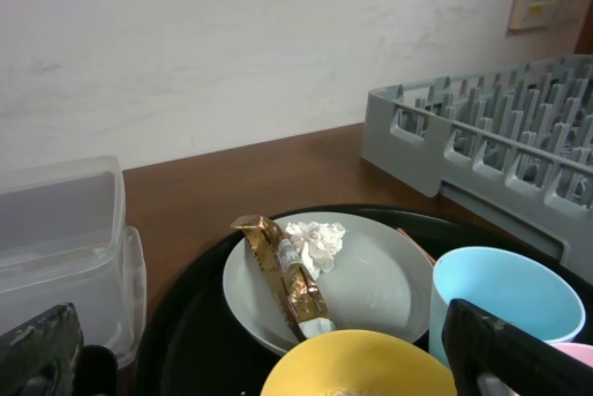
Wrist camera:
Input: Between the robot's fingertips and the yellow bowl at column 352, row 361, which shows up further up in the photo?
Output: The robot's fingertips.
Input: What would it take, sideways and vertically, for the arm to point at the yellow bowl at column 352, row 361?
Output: Right: 2.2 inches and down: 5.0 inches.
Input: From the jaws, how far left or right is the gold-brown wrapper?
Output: Right: 0.9 inches.
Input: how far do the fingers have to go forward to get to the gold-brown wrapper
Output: 6.6 inches.
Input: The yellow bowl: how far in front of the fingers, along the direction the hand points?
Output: 3.6 inches.
